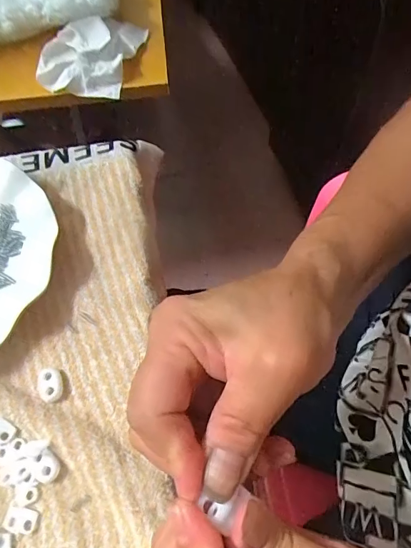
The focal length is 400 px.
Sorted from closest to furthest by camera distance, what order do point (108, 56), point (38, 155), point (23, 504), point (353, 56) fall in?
point (23, 504), point (38, 155), point (108, 56), point (353, 56)

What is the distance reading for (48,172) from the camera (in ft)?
1.179

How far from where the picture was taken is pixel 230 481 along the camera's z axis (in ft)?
0.496

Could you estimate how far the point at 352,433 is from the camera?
0.288 meters

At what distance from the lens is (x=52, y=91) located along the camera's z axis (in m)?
0.404

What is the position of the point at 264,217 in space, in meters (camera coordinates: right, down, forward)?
(0.128, -0.124, 0.883)

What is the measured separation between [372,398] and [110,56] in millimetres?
404

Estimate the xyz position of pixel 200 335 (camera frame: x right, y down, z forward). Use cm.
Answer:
(-0.2, 2.4, 16.0)

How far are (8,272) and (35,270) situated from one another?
1.10 inches

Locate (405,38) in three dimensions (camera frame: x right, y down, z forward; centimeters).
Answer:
(20.9, -24.6, 42.3)

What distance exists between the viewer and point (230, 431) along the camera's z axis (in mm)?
153

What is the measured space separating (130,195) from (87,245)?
5.8 cm

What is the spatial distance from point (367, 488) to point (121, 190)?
292mm

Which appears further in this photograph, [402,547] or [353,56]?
[353,56]

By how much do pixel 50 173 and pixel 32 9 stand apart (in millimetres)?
195

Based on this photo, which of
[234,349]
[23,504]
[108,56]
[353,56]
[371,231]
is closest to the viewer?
[234,349]

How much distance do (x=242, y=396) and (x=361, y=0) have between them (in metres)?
0.382

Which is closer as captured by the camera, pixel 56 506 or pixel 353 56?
pixel 56 506

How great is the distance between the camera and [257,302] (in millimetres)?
159

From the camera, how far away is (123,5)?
1.526ft

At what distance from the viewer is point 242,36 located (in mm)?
499

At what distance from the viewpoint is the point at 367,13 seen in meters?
0.390
